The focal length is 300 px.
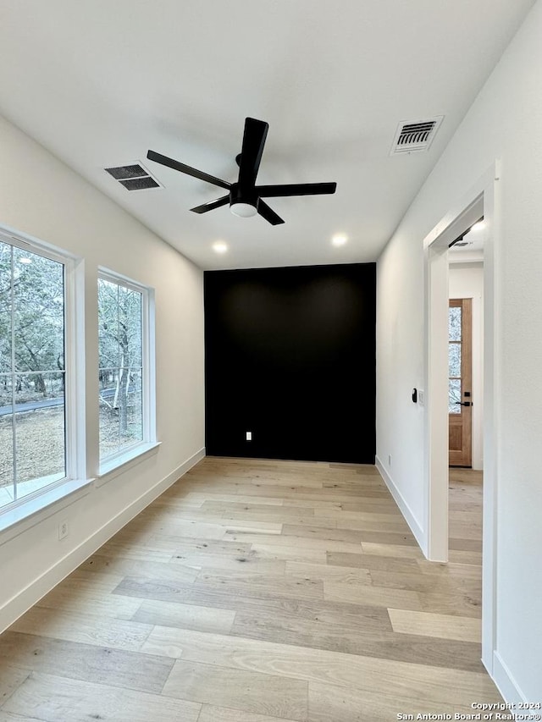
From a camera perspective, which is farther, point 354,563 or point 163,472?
point 163,472

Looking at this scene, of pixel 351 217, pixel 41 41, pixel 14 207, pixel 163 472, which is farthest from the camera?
pixel 163 472

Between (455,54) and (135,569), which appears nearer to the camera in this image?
(455,54)

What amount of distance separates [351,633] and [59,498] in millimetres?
1893

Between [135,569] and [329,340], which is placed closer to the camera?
[135,569]

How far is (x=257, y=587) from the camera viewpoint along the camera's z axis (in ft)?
6.29

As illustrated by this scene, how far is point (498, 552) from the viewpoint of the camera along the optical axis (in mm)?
1338

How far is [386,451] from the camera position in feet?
11.9

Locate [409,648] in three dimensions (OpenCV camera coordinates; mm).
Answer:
(685, 1424, 1507)

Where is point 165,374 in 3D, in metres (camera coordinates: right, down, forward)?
(-1.19, 0.15, 3.45)

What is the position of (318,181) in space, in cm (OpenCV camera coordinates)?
(35, -133, 226)

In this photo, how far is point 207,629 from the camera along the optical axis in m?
1.62

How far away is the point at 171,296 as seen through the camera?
11.8ft

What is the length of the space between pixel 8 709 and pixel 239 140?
2.94m

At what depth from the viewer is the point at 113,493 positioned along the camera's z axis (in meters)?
2.53

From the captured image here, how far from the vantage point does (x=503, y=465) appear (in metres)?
1.32

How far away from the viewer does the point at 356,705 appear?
127cm

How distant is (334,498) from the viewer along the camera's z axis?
10.5 ft

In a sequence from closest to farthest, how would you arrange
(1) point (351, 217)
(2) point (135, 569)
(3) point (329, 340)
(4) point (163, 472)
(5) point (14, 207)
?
(5) point (14, 207), (2) point (135, 569), (1) point (351, 217), (4) point (163, 472), (3) point (329, 340)

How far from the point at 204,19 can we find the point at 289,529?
313cm

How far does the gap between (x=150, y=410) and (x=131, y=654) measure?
6.68 feet

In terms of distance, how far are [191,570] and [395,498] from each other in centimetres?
206

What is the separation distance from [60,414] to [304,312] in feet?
10.3
